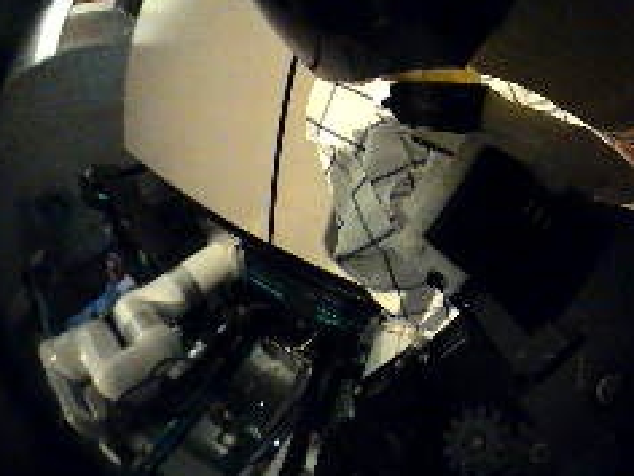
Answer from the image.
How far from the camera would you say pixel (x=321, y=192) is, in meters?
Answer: about 0.280 m
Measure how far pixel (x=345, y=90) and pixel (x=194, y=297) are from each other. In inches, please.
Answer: about 18.5 in
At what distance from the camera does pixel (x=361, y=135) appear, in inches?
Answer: about 7.9 in
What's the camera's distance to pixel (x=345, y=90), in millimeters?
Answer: about 188 mm
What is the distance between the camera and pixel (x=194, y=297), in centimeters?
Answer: about 41.5 cm
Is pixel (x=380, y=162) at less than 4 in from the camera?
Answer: no
